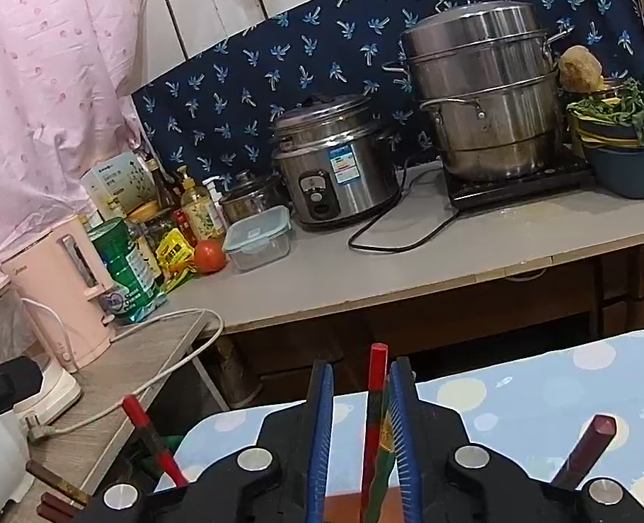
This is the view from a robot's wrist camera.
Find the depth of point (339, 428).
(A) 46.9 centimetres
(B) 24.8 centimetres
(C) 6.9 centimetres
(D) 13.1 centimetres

(A) 46.9 centimetres

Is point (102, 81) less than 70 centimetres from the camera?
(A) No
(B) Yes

(A) No

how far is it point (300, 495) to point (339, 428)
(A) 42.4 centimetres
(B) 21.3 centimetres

(A) 42.4 centimetres

